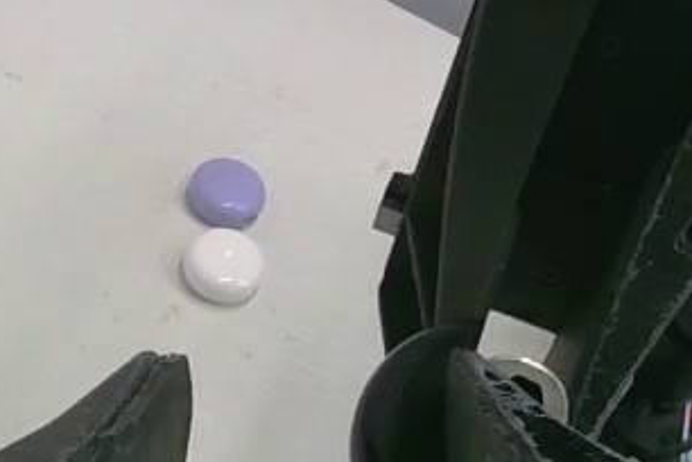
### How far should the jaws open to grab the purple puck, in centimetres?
5.0

